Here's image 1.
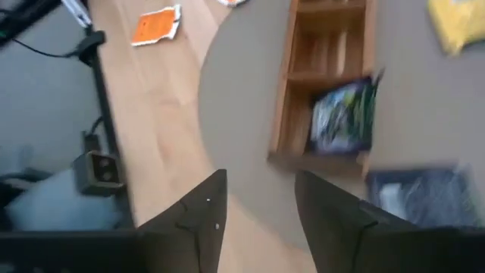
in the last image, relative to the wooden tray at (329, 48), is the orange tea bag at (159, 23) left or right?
left
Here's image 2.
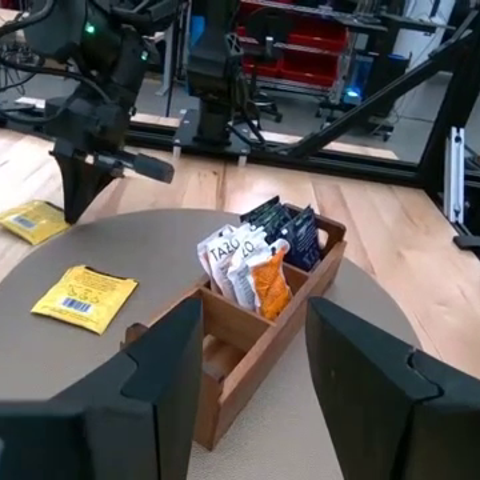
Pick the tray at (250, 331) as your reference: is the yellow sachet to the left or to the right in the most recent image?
left
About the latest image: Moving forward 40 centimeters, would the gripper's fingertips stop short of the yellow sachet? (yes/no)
No
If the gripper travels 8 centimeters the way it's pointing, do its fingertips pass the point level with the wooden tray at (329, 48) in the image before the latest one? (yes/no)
No
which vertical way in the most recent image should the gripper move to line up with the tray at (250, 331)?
down
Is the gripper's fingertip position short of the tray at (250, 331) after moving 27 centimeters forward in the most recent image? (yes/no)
No
